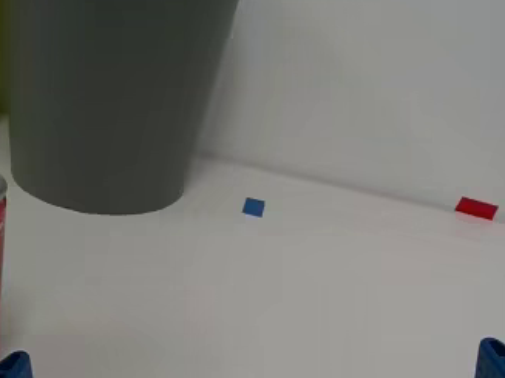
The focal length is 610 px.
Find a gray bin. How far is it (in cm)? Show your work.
Pixel: (111, 60)
Endpoints: (6, 45), (211, 89)
Span in pixels = √((211 - 6)² + (89 - 45)²) = 210 px
Physical span ≈ 16.5 cm
Depth = focal length · physical span / span in pixels = 610 · 16.5 / 210 = 47.9 cm
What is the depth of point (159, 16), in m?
0.43
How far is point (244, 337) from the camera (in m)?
0.39
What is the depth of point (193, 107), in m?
0.50
